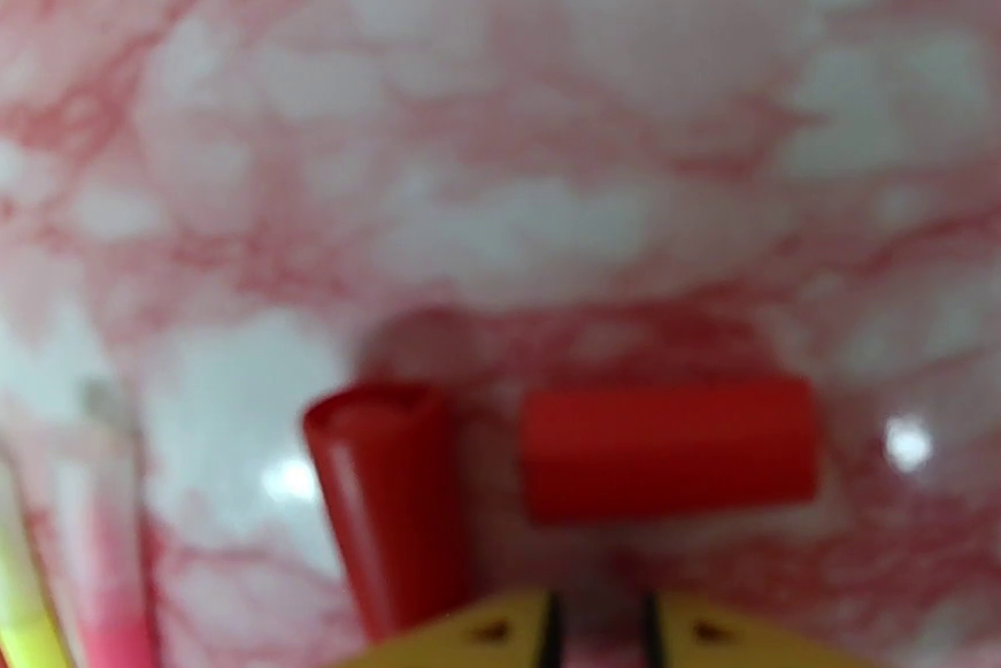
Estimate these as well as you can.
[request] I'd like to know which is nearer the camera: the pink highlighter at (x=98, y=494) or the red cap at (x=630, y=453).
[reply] the red cap
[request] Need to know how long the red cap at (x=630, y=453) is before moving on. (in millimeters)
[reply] 30mm
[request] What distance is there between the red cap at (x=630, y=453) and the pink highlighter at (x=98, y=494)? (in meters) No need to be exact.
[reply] 0.09m
